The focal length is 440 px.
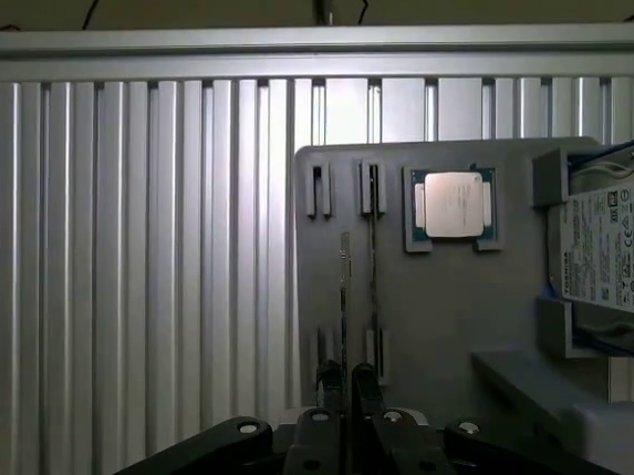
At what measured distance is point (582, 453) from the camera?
158 millimetres

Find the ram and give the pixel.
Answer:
(343, 297)

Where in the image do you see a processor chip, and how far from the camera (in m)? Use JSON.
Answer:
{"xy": [451, 203], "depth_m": 0.284}

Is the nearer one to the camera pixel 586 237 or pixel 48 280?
pixel 586 237

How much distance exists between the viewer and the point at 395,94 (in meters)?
0.309

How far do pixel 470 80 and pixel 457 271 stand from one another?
0.134 m

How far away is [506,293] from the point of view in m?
0.293

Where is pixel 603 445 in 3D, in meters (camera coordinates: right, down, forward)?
(0.104, 0.076, 0.156)

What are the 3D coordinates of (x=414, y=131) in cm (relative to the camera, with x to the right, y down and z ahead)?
(6.8, -7.4, 30.7)

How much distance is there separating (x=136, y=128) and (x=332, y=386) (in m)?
0.258

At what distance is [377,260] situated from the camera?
297mm

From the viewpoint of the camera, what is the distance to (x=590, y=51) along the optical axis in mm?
312

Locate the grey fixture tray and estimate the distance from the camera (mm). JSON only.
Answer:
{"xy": [433, 313], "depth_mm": 294}

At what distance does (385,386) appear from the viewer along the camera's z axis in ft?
0.956

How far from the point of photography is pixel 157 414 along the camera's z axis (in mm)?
302

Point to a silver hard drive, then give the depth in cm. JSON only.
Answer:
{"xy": [617, 248], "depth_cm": 21.4}

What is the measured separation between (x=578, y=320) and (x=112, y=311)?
0.303 meters

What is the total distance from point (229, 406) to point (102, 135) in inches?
8.51

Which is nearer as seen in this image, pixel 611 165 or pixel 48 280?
pixel 611 165

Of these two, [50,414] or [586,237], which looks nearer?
[586,237]

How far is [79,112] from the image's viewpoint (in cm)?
31.7
